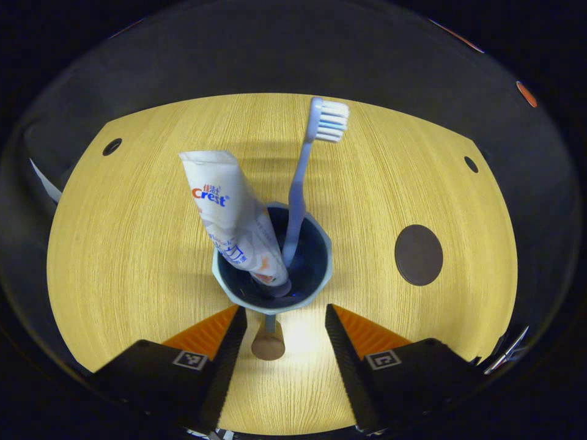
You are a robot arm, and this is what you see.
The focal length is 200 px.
Query: Check if the spot at [376, 151] is closer to camera than the worktop at pixel [139, 256]. Reply YES or NO.
Result: NO
Query: Could you estimate how far the spot at [404, 210] is from the camera?
Result: roughly 259 mm
Query: What's the camera depth reading for the spot at [379, 288]?
Result: roughly 216 mm
Query: In this picture, how far from the camera is the spot at [151, 99]?
Result: roughly 270 mm
Query: Can you estimate how far the worktop at pixel [139, 256] is from the spot at [151, 99]?
Result: roughly 392 mm
Query: Could you estimate how far the spot at [386, 142] is from the camera?
Result: roughly 302 mm
Query: Camera-to-spot at [317, 327] range?
Result: roughly 194 mm
Query: Guess how far the spot at [136, 320] is from the lens.
Result: roughly 161 mm
